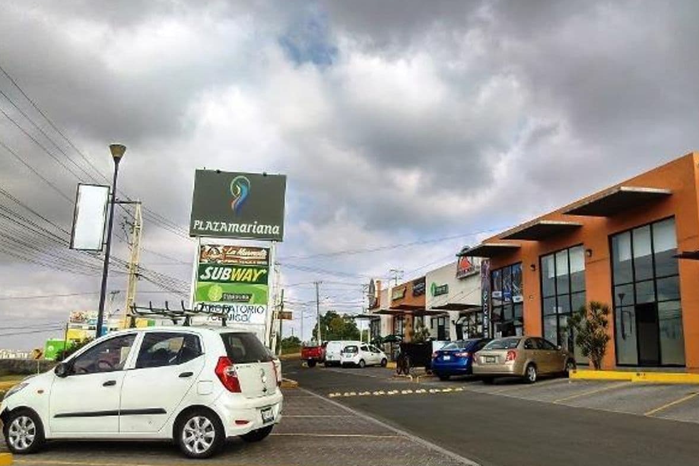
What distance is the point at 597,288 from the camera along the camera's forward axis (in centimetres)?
2494

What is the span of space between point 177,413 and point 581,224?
2156 centimetres

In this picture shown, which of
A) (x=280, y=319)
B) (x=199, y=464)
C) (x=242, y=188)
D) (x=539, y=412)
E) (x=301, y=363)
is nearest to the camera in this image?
(x=199, y=464)

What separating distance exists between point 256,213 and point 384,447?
17.1 metres

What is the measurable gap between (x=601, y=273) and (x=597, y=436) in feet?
51.1

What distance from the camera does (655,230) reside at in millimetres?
22261

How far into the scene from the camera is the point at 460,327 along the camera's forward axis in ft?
131

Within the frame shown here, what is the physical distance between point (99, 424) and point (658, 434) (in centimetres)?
825

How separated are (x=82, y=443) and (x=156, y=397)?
176cm

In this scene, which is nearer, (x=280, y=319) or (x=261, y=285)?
(x=261, y=285)

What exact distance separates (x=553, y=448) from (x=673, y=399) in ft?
22.8

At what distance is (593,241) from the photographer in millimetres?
25561

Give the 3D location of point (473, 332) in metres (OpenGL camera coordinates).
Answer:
(7.05, -5.62, -37.97)

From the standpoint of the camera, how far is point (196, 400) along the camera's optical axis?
8209mm

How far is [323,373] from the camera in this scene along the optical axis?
1304 inches

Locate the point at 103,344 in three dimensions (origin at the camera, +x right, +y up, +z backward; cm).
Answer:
(-324, -147, -883)

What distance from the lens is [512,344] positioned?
2084 cm

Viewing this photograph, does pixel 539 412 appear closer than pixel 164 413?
No

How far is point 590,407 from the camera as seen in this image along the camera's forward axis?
571 inches

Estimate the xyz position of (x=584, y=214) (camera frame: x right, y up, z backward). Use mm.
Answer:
(8522, 665, -24236)

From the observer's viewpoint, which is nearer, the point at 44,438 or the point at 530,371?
the point at 44,438

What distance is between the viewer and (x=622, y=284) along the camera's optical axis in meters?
23.7

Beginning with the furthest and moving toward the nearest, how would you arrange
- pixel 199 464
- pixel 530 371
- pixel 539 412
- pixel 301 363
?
1. pixel 301 363
2. pixel 530 371
3. pixel 539 412
4. pixel 199 464
